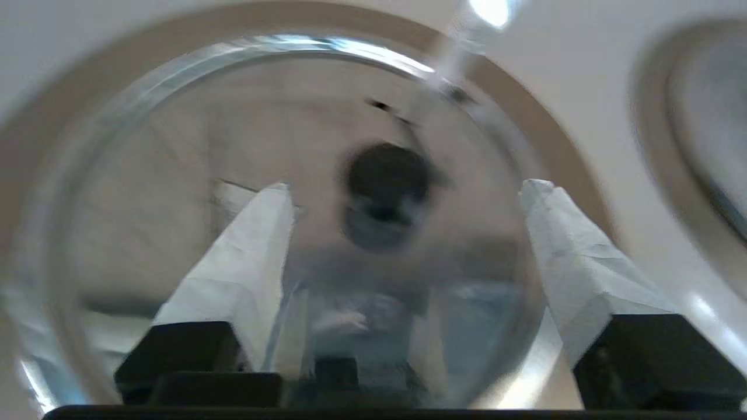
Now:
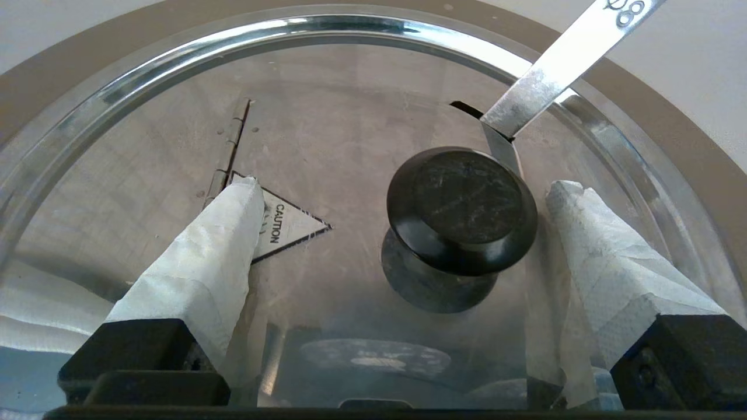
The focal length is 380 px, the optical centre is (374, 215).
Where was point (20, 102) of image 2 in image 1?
[22, 153]
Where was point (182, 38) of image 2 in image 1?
[143, 78]
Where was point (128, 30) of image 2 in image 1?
[88, 75]
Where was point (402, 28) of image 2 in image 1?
[319, 47]
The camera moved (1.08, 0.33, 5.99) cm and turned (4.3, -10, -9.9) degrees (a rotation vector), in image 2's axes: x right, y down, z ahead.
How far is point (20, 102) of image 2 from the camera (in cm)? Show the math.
Same point in image 1: (22, 153)
Lens distortion: small
Corrected for the turn = (22, 153) rotated by (-4.3, 10, 9.9) degrees = (143, 142)
Shift in x = 143 - 20 = 123 px
Pixels from centre = 143 - 374 = -231 px
Depth = (focal length * move right - pixels from centre * move ahead) / shift = (380 * 1.08 - (-231) * 5.99) / 123 = (410.4 - (-1383.69)) / 123 = 1794.09 / 123 = 14.6 cm
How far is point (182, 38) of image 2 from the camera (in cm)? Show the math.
Same point in image 1: (143, 78)
Lens distortion: small
Corrected for the turn = (143, 78) rotated by (-4.3, 10, 9.9) degrees = (251, 90)
Shift in x = 251 - 182 = 69 px
Pixels from centre = 251 - 374 = -123 px
Depth = (focal length * move right - pixels from centre * move ahead) / shift = (380 * 1.08 - (-123) * 5.99) / 69 = (410.4 - (-736.77)) / 69 = 1147.17 / 69 = 16.6 cm
